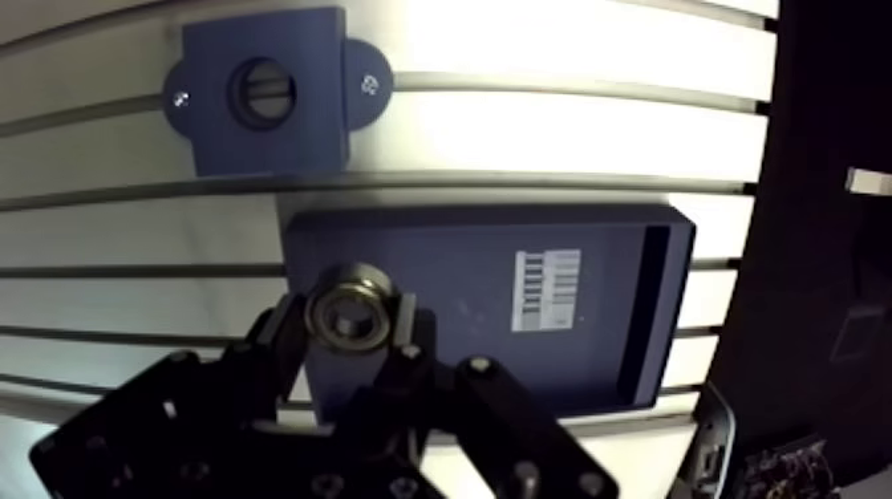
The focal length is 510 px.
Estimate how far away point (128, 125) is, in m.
0.232
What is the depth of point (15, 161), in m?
0.233
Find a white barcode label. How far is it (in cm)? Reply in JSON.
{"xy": [546, 270], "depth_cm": 27.3}
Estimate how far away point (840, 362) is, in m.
1.630
